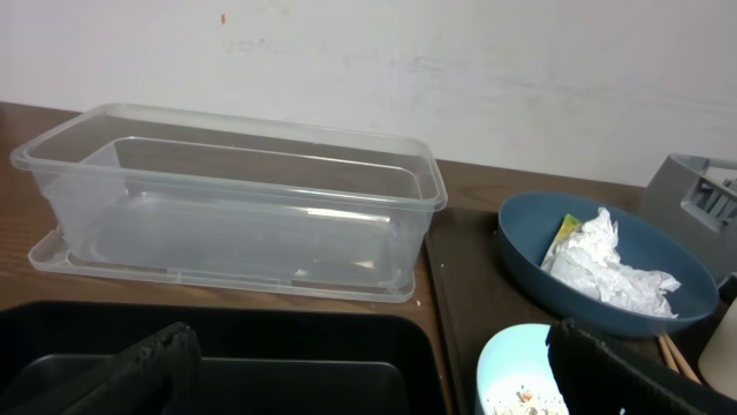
Question: Looking at this photo, what's the depth of point <278, 319> (mm)?
Answer: ~254 millimeters

Question: Any idea how far point <424, 248> is from point <463, 190> (mm)?
Answer: ~170 millimeters

Question: Given point <304, 123> and point <321, 226>, return the one closer to the camera.
Answer: point <321, 226>

Question: Is it more than 300 millimeters from the camera to point <424, 248>?
Answer: yes

Question: Along the viewing direction, how far away is point <463, 190> (mm)?
Answer: ~539 millimeters

